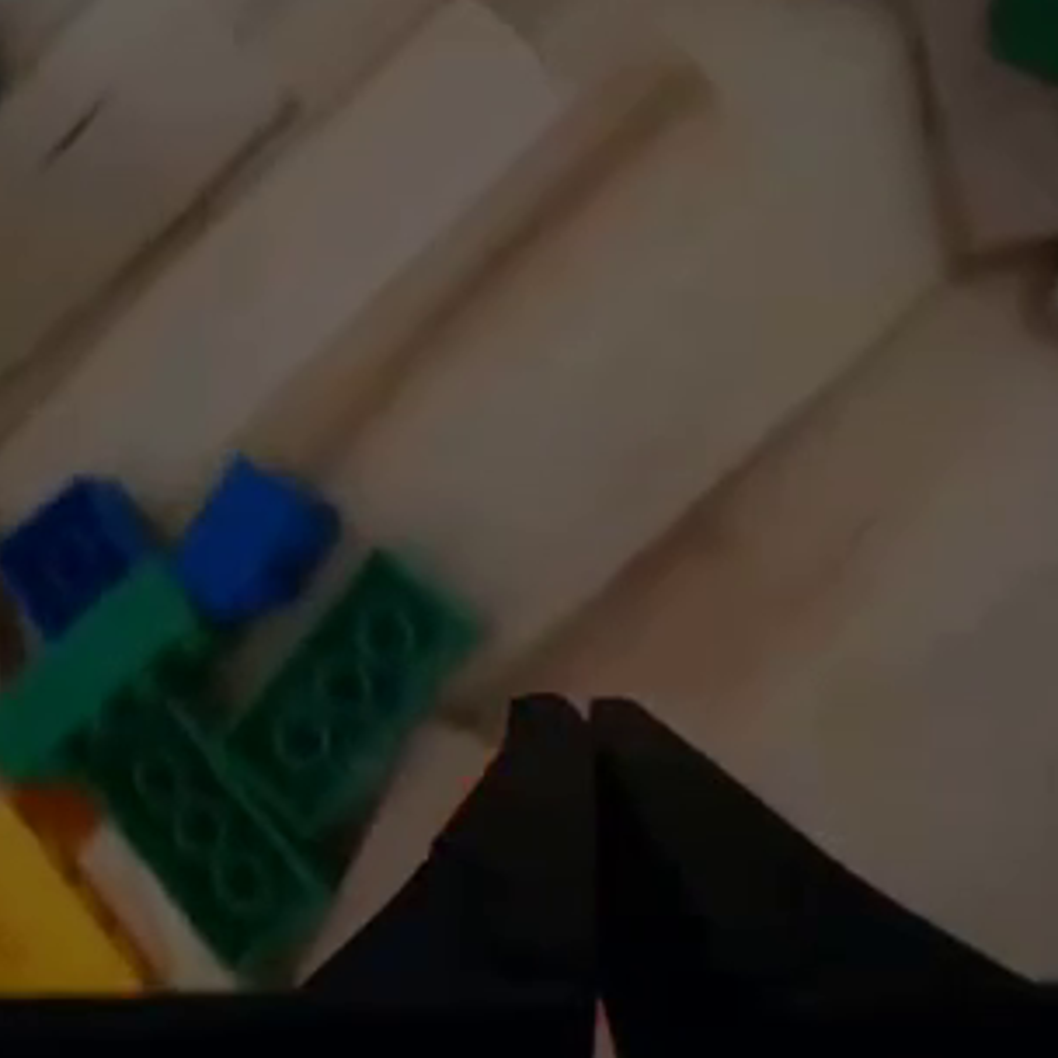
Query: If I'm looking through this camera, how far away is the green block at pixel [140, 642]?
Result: Approximately 266 mm.
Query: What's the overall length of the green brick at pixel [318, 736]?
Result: Approximately 65 mm.
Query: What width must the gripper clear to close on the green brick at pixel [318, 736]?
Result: Approximately 34 mm.
